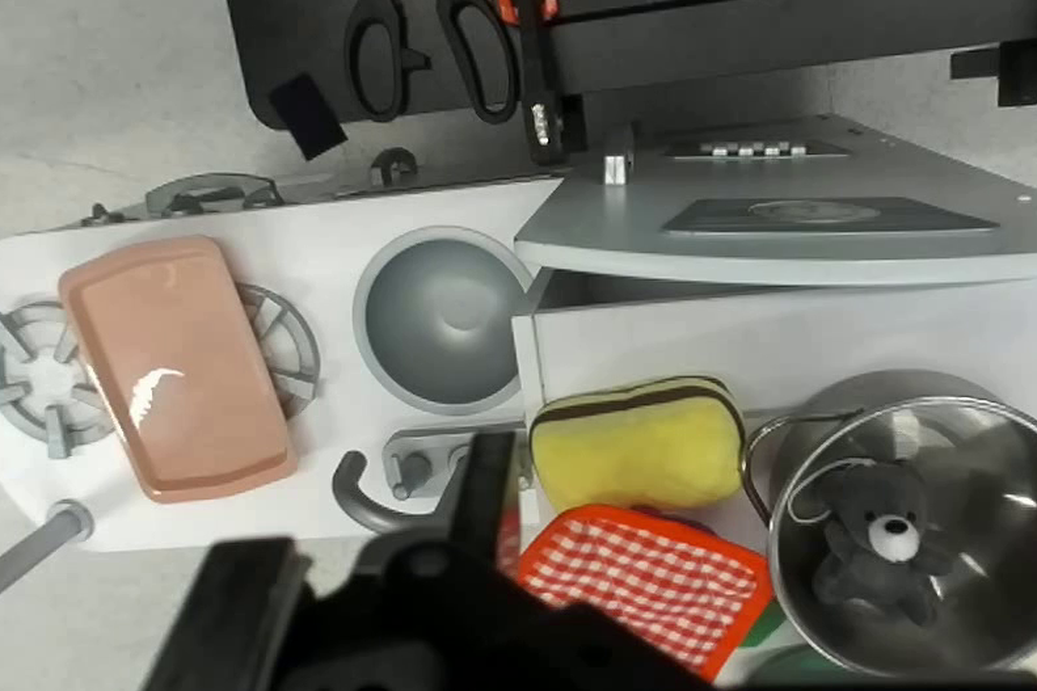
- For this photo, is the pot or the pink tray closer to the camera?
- the pot
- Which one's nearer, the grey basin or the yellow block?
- the yellow block
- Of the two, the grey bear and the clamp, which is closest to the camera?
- the grey bear
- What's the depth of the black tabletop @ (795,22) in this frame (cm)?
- 48.3 centimeters
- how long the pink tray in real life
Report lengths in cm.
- 22.9 centimeters
